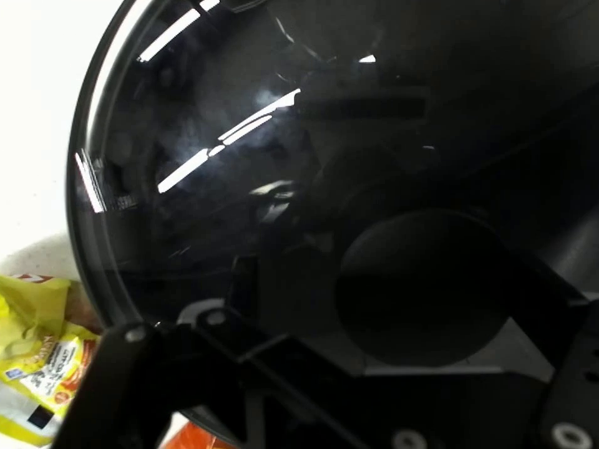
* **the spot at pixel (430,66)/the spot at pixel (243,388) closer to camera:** the spot at pixel (243,388)
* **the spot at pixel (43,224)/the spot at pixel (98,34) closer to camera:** the spot at pixel (98,34)
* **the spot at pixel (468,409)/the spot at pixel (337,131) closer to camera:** the spot at pixel (468,409)
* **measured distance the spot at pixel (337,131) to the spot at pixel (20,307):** 7.1 in
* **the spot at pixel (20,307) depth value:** 8.8 in
